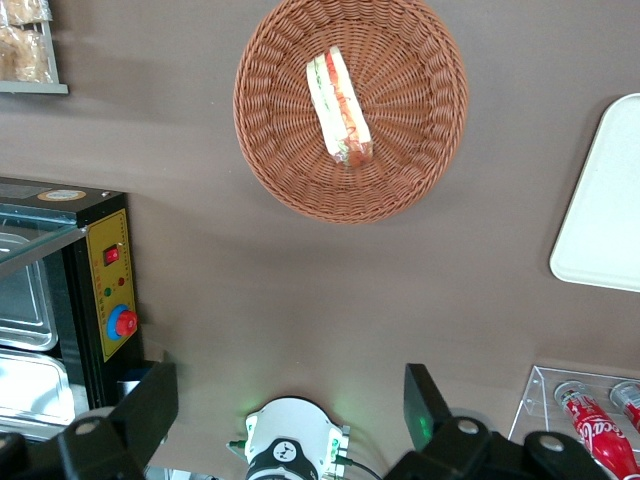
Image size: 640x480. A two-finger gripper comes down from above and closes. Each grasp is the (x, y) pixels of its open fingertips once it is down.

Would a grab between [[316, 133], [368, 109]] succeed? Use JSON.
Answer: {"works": true}

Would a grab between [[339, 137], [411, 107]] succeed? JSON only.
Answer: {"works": false, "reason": "finger_hits_object"}

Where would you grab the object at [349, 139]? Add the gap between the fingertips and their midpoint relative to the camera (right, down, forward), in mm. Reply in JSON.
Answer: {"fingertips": [[310, 133], [370, 100]], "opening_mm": 79, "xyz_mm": [20, -150, 452]}

